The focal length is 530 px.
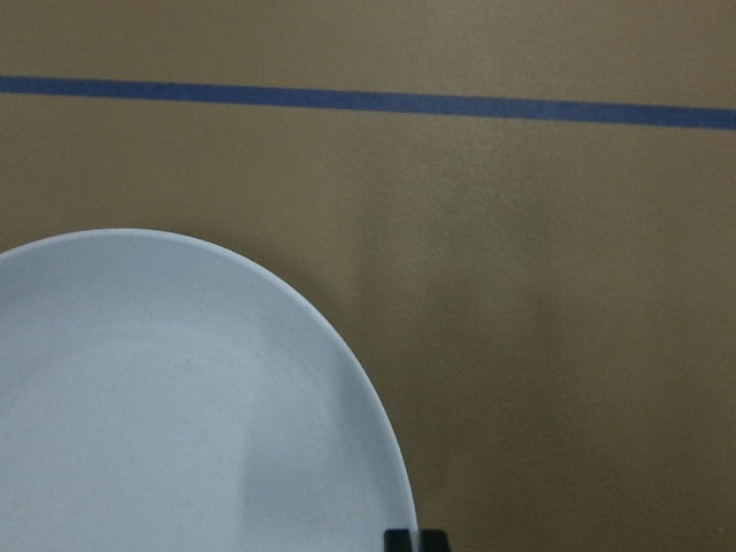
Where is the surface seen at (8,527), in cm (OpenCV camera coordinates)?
(-13.7, 9.6, 20.0)

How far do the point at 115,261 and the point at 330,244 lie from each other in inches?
3.26

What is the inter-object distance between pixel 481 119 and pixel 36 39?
0.232m

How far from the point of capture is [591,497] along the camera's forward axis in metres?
0.183

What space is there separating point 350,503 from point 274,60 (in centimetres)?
19.9

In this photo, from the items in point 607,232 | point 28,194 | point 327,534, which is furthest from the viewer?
point 28,194

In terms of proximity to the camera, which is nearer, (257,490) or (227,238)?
(257,490)

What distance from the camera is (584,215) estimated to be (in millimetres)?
215

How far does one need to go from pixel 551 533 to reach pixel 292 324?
11.4cm

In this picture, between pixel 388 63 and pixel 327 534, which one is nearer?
pixel 327 534

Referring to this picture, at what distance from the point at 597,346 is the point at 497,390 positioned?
0.135ft

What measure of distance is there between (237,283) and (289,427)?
0.184 feet

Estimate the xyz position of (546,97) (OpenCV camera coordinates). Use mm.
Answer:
(78, -78, 234)

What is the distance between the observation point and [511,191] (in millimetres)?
222

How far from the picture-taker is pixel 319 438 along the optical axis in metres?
0.191

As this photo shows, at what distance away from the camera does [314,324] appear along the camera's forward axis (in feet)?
0.619

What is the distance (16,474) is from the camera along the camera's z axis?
0.204m

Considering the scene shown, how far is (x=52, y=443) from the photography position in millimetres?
206

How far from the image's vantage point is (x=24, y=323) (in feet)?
0.675

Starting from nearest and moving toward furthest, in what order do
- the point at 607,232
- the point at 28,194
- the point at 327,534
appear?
1. the point at 327,534
2. the point at 607,232
3. the point at 28,194

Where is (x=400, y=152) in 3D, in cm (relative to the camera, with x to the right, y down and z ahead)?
(1.4, -5.3, 23.3)

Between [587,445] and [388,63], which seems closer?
[587,445]

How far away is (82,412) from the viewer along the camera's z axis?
0.679 ft
